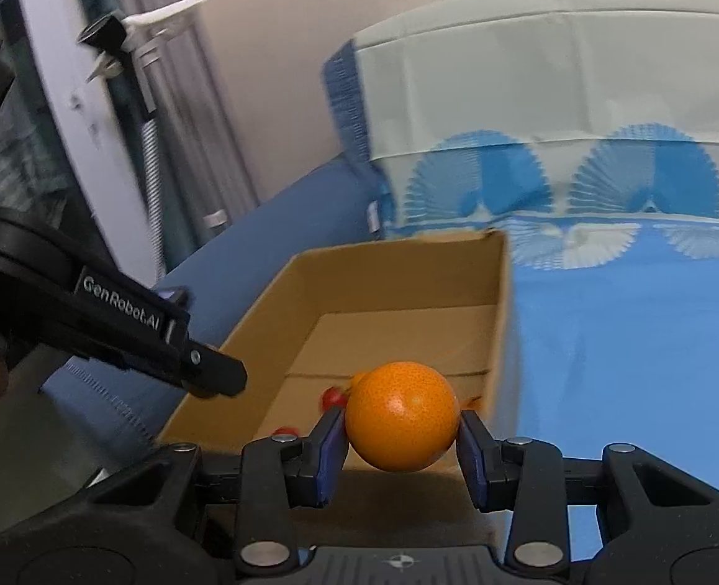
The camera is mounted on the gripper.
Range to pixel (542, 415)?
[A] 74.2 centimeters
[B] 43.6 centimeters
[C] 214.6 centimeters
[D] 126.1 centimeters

B

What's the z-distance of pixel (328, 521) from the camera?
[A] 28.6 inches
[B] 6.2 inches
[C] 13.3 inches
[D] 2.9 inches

C

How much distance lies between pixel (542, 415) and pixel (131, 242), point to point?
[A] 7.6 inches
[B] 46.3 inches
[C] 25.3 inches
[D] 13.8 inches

B

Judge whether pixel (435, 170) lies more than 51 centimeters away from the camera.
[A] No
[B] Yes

B

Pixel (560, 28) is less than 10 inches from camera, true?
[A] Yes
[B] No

B

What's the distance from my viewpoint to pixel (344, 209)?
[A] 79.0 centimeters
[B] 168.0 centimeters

A

